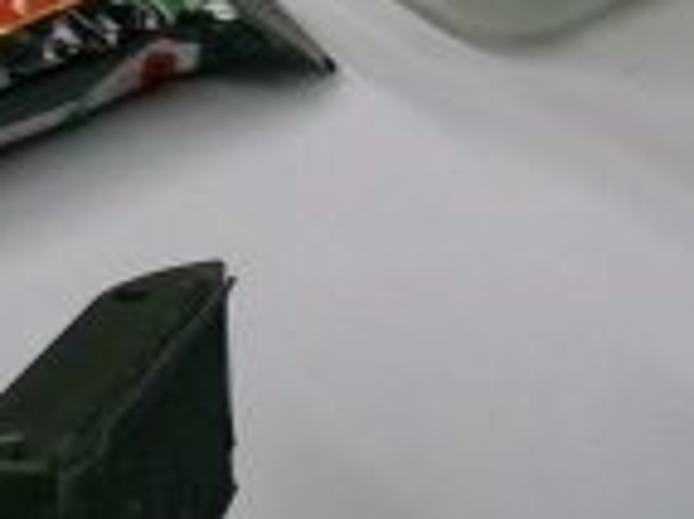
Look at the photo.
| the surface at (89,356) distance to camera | 8 cm |
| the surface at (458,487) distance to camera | 16 cm |
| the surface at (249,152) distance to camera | 22 cm |
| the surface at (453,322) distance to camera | 18 cm |
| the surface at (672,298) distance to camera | 19 cm |
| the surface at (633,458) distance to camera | 16 cm |
